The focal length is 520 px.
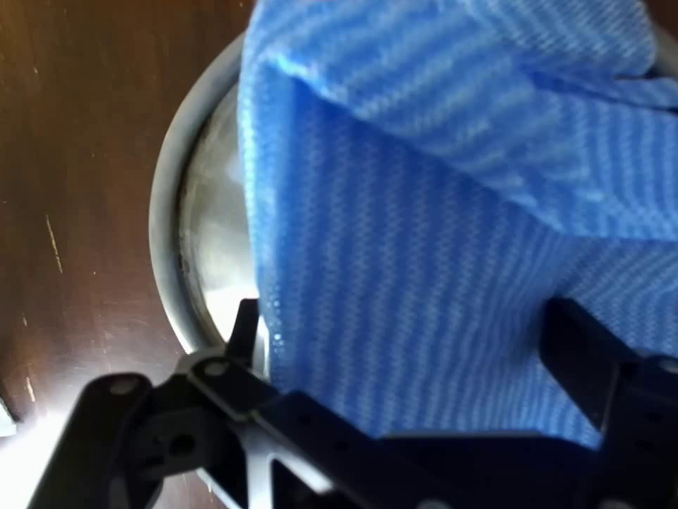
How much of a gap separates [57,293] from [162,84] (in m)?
0.155

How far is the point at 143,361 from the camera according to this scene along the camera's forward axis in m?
0.330

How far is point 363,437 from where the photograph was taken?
3.43 inches

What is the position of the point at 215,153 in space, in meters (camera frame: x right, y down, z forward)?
(-0.047, -0.038, 0.194)

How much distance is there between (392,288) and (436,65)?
56mm

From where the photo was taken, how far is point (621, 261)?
0.153m

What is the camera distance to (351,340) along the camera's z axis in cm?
13.6

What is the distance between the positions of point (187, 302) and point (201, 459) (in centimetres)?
11.2

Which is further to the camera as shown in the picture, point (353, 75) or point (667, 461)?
point (353, 75)

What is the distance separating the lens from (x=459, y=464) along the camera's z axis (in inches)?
3.55

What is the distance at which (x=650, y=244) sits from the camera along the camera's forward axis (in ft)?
0.492

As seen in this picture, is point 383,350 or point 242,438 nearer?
point 242,438

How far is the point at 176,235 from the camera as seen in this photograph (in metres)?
0.209

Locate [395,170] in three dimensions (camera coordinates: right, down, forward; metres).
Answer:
(0.014, -0.021, 0.130)

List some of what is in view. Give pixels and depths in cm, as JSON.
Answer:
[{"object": "small ribbed blue cloth", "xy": [403, 241], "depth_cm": 13.5}]

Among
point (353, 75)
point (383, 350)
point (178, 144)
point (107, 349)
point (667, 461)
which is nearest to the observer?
point (667, 461)

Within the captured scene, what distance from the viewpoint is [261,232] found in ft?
0.412
